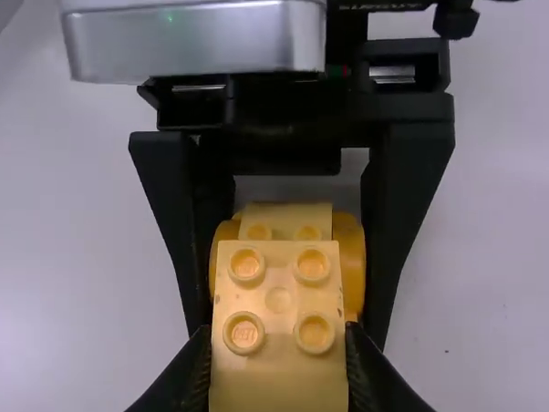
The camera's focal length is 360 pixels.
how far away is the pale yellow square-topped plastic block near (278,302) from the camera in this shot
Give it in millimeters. 93
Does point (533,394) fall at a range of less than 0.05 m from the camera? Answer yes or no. No.
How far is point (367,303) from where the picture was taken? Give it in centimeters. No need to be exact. 12
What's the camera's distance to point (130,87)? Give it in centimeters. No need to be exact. 24
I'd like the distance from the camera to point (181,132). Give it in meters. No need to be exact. 0.11
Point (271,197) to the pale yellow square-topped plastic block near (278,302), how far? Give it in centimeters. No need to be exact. 9
